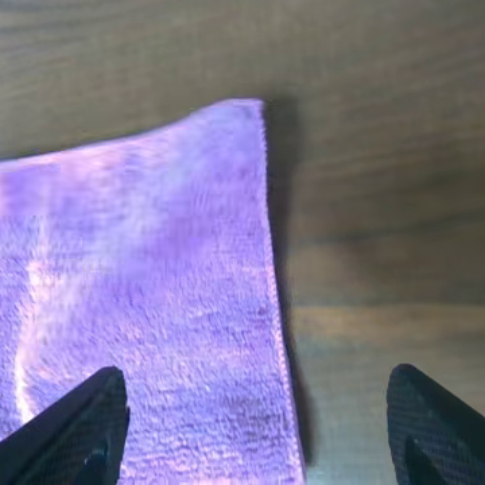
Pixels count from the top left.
> What is the remaining forward travel for the fingers to reach the cloth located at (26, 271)? Measure in cm. Digits only.
13.0
> left or right for the cloth
left
